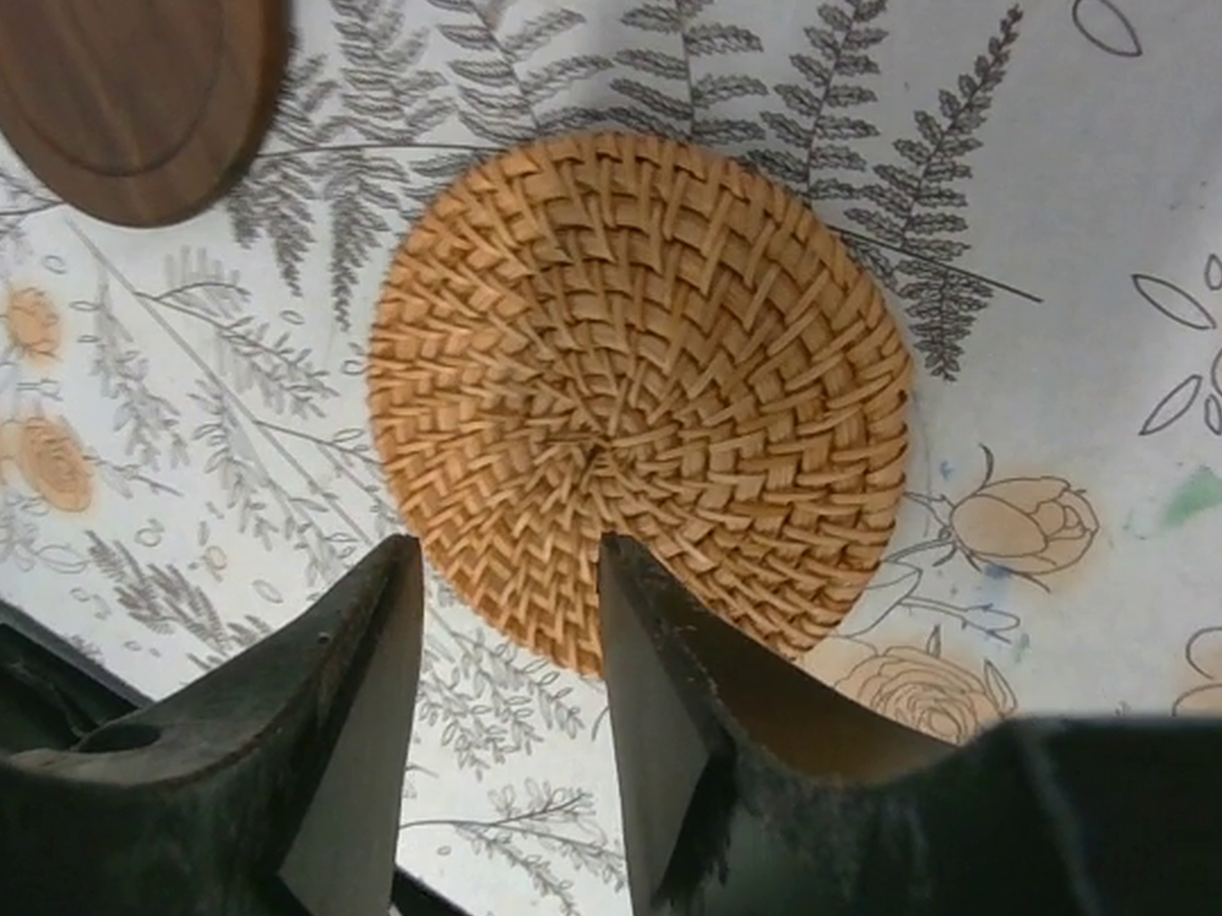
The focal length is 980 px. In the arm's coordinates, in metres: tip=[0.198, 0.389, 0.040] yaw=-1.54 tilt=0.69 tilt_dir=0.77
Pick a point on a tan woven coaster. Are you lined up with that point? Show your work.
Tan woven coaster: at (642, 368)
Where the gripper would land if lowered vertically: (583, 494)
Offset right in the picture ≈ 0.010 m
Offset up in the picture ≈ 0.025 m
Picture right, in the arm's axes = (cos(yaw), sin(yaw)) = (cos(-1.54), sin(-1.54)) = (0.031, -1.000)
Picture up, in the arm's axes = (-sin(yaw), cos(yaw)) = (1.000, 0.031)
Move = offset right × picture right + offset up × picture up = 0.010 × (0.031, -1.000) + 0.025 × (1.000, 0.031) = (0.025, -0.009) m
Target = tip + move = (0.198, 0.389) + (0.025, -0.009) = (0.223, 0.380) m
Distance to move = √(0.025² + (-0.009)²) = 0.027 m
Lined up (within 0.02 m)? 0.027 ≥ 0.02, so no
